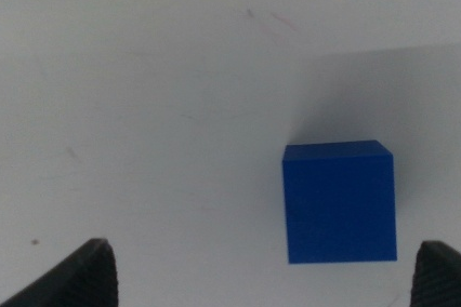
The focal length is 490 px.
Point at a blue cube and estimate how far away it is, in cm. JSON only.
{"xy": [338, 173], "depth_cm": 21.6}
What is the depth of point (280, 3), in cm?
26.1
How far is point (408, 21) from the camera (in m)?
0.253
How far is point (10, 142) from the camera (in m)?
0.286
